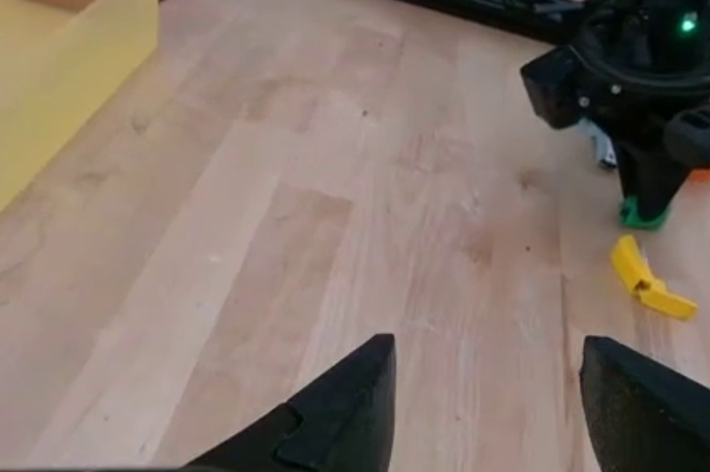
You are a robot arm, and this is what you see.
Q1. Before grasping the yellow tray at (x=34, y=68), what lateral and vertical alignment move is needed? Measure in centimeters. Answer in a sentence.
A1. Aiming the tool tip at the yellow tray at (x=34, y=68) without moving forward requires 21.6 centimetres to the left and 5.2 centimetres up.

Q2. Tool tip moves 40 centimetres along its heading. Still short of the yellow tray at (x=34, y=68) afterwards?
A2. No

